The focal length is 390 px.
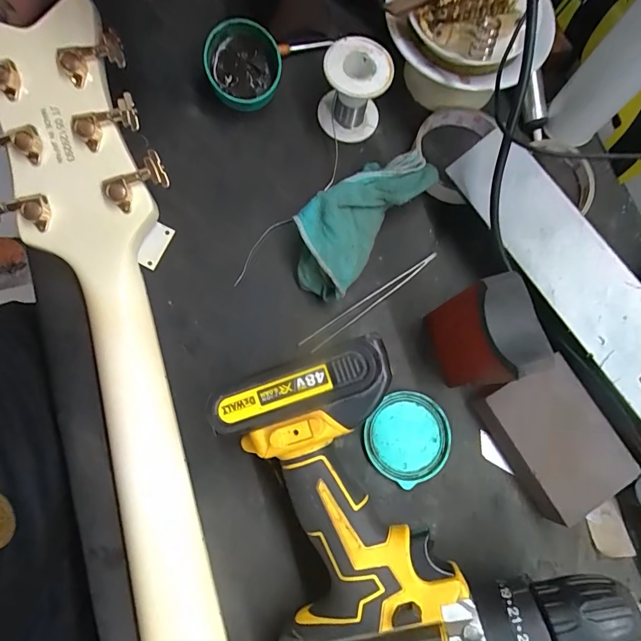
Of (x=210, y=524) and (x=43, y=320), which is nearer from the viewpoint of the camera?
(x=210, y=524)

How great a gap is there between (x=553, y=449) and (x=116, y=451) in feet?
0.986

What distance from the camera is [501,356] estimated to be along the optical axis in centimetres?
21.9

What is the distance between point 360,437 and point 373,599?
0.100 meters

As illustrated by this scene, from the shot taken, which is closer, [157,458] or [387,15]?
[157,458]

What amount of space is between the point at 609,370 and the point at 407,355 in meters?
0.135

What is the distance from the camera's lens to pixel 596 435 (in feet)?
0.921

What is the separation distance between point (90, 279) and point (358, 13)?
1.057 feet

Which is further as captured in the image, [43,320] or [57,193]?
[43,320]

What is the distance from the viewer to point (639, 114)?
325 millimetres

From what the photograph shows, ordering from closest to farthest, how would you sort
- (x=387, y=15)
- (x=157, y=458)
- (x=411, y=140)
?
1. (x=157, y=458)
2. (x=387, y=15)
3. (x=411, y=140)

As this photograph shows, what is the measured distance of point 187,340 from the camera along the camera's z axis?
0.304 meters

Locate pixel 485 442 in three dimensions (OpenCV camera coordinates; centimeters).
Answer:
(12.6, 9.2, 29.9)

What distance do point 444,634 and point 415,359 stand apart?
17.1cm

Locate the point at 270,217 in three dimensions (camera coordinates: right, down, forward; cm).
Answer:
(-4.1, -8.5, 32.6)

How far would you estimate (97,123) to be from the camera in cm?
27.9

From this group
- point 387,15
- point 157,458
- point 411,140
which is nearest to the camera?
point 157,458

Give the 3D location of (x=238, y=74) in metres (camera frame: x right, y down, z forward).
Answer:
(-0.070, -0.209, 0.336)

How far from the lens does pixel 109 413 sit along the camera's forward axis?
0.273 meters

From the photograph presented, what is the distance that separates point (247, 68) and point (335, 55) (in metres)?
0.083

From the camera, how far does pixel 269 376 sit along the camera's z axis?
0.220 metres

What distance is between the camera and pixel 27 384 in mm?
310

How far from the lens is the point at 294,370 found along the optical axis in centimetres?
21.7
